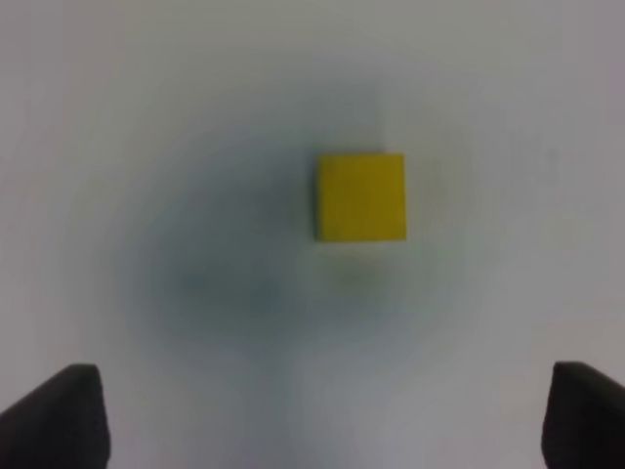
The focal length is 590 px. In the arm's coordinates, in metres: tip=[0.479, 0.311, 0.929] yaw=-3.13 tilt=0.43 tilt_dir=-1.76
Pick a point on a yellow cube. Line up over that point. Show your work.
Yellow cube: pixel (361, 186)
Going straight down, the gripper lands at: (291, 301)
Gap right in the picture ≈ 0.031 m
Gap up in the picture ≈ 0.057 m
Picture right, in the arm's axes = (cos(yaw), sin(yaw)) = (cos(-3.13), sin(-3.13)) = (-1.000, -0.012)
Picture up, in the arm's axes = (-sin(yaw), cos(yaw)) = (0.012, -1.000)
Move = gap right × picture right + gap up × picture up = 0.031 × (-1.000, -0.012) + 0.057 × (0.012, -1.000) = (-0.030, -0.057) m
Goal = tip + move = (0.479, 0.311) + (-0.030, -0.057) = (0.449, 0.254) m
Distance to move = √((-0.030)² + (-0.057)²) = 0.064 m
Lined up before the move (within 0.02 m)? 0.064 ≥ 0.02, so no
